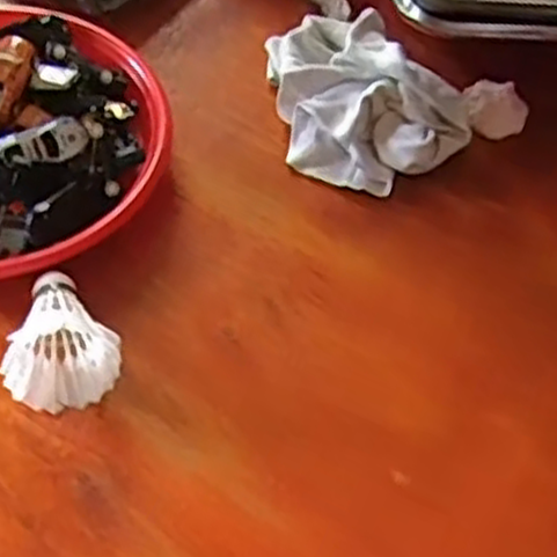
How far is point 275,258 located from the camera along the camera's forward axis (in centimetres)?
59.8

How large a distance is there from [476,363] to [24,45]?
1.209ft

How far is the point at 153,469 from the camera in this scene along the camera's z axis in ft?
1.65

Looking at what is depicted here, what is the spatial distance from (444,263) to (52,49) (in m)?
0.32

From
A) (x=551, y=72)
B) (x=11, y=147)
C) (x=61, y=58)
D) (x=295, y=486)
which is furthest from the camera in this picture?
(x=551, y=72)

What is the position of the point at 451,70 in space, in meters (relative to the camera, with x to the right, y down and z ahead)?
(0.141, -0.171, 0.749)

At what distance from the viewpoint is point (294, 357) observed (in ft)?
1.81

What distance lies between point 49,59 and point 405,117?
258 millimetres

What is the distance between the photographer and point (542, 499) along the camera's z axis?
1.681ft

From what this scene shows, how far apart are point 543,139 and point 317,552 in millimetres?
365

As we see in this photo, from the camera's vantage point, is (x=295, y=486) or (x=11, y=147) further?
(x=11, y=147)

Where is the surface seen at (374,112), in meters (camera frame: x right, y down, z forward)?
(0.067, -0.116, 0.638)

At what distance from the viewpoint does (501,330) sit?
0.58 m

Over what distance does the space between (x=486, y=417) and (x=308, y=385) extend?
106 mm

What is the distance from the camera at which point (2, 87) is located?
60.0cm

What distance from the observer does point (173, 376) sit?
21.34 inches

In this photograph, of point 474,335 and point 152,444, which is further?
point 474,335

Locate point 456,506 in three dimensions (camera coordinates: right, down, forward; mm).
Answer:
(98, 126, 506)

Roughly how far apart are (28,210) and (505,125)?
354 millimetres

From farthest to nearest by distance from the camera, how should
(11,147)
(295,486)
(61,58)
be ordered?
1. (61,58)
2. (11,147)
3. (295,486)

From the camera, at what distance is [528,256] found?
2.016 feet

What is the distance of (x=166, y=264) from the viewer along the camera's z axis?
1.950 feet

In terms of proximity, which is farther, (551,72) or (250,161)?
(551,72)
